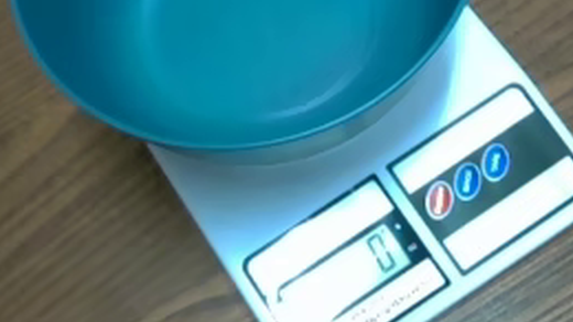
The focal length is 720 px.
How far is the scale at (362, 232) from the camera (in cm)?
30.6
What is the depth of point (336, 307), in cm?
29.3
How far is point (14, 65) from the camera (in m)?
0.36
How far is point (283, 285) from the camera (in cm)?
29.6
